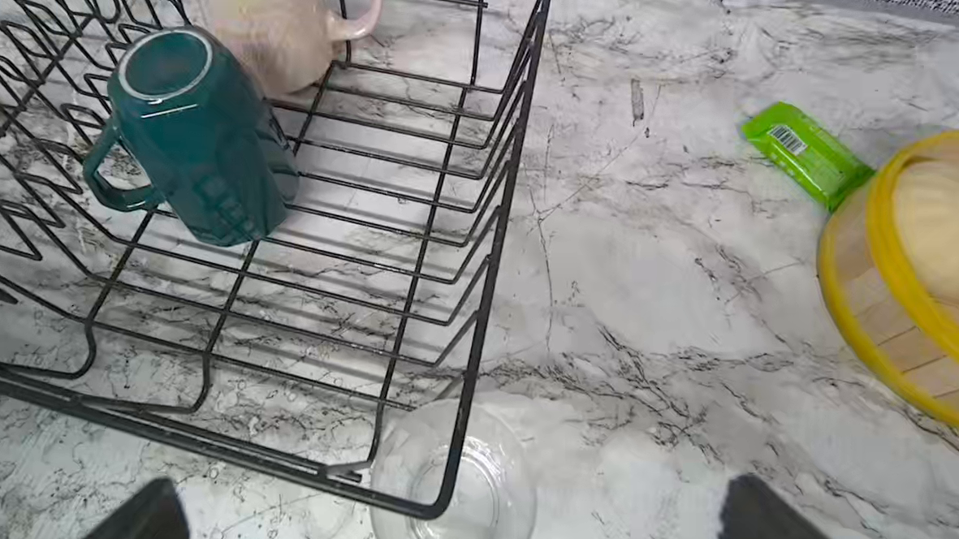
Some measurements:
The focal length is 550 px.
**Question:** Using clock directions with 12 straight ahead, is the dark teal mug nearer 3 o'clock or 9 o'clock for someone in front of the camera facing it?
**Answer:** 3 o'clock

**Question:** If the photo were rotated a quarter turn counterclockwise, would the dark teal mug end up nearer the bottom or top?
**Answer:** bottom

